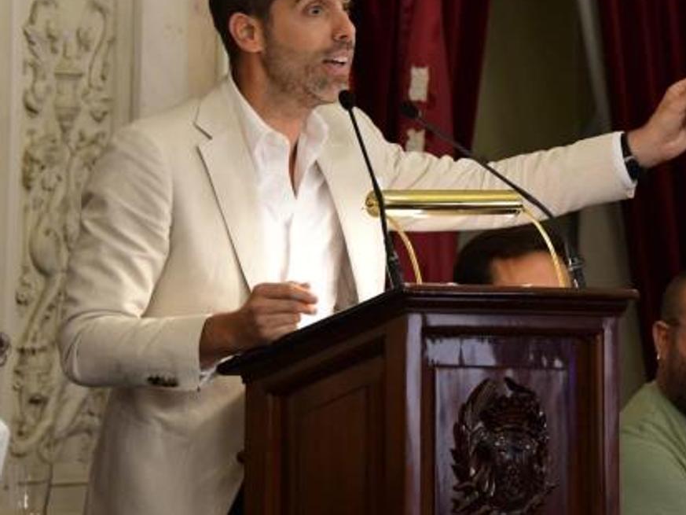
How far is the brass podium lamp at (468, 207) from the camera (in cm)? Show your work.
Edges: (367, 196), (570, 285)
Physical span ≈ 38.4 cm
Span in the image = √((570 - 367)² + (285 - 196)²) = 222 px
Focal length ≈ 3860 px
Depth = focal length · physical span / span in the image = 3860 · 38.4 / 222 = 667.7 cm
